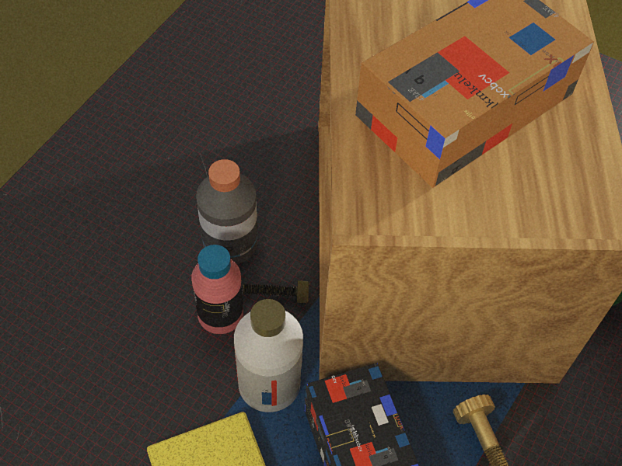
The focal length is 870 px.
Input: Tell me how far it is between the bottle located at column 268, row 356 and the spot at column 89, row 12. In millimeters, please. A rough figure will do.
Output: ~1751 mm
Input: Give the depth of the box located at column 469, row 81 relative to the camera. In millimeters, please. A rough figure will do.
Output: ~660 mm
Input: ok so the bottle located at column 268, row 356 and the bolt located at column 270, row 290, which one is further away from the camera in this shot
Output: the bolt
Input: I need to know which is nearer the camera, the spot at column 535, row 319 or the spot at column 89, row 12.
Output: the spot at column 535, row 319
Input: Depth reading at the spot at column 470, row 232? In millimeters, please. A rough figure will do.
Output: ~661 mm
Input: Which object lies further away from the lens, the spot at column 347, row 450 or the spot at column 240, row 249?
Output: the spot at column 240, row 249
